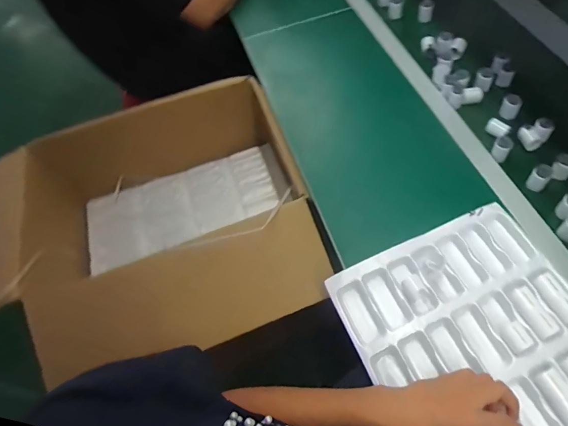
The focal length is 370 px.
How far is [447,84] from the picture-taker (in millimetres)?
736

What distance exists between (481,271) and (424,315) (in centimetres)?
11.5

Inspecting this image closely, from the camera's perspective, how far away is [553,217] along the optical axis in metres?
0.583

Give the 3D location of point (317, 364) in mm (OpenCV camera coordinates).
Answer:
(60, 261, 634)

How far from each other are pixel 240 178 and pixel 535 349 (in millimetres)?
693

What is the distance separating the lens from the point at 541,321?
1.527ft

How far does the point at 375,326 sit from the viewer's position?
0.531m

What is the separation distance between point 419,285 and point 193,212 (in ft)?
1.792

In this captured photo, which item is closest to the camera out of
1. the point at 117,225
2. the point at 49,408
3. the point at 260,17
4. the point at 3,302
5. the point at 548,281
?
the point at 49,408

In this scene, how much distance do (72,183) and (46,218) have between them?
8.2 cm

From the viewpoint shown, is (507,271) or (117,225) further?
(117,225)

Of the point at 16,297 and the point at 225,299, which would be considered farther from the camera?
the point at 225,299

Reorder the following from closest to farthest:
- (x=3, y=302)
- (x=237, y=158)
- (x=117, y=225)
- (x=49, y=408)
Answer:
(x=49, y=408) → (x=3, y=302) → (x=117, y=225) → (x=237, y=158)

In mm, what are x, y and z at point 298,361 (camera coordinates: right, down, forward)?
(27, 248, 620)

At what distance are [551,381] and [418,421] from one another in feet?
0.612

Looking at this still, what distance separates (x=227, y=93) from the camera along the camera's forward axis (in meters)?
0.859

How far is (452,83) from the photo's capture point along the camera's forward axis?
0.724 m

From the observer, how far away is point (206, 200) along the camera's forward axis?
35.37 inches

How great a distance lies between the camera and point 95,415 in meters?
0.281

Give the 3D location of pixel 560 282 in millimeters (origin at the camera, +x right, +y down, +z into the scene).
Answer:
(398, 100, 484)

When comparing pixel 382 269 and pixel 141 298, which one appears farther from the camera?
pixel 141 298

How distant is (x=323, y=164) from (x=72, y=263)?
0.567 m

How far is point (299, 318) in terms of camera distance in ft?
1.980
